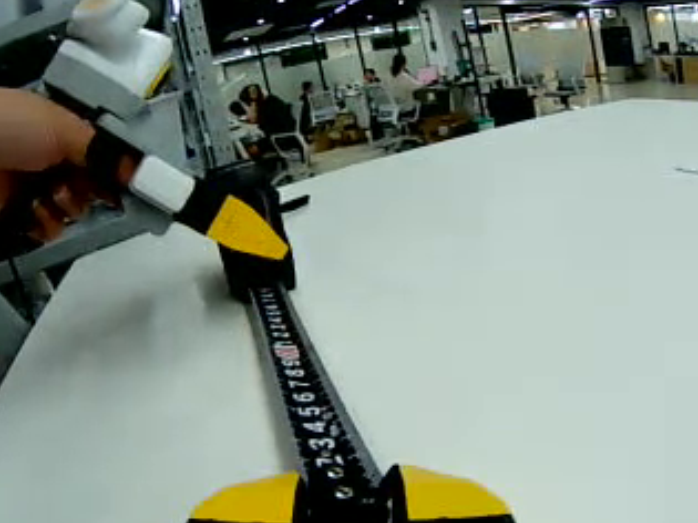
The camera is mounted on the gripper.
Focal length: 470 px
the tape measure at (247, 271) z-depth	0.286 metres.
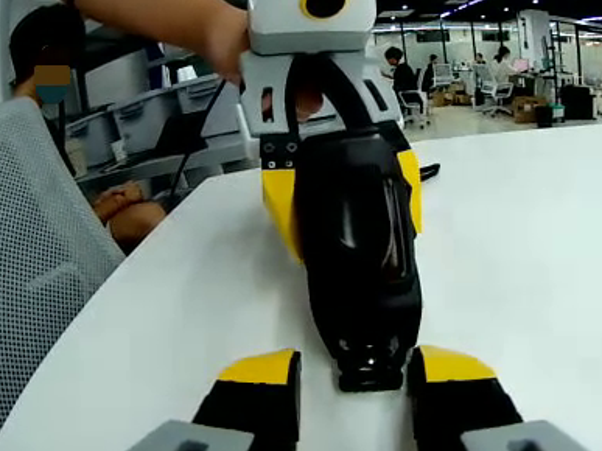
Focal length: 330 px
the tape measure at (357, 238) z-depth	0.114 metres.
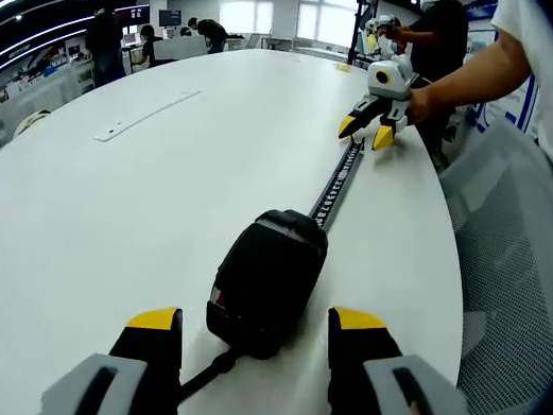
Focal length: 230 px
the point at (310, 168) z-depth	0.291 metres.
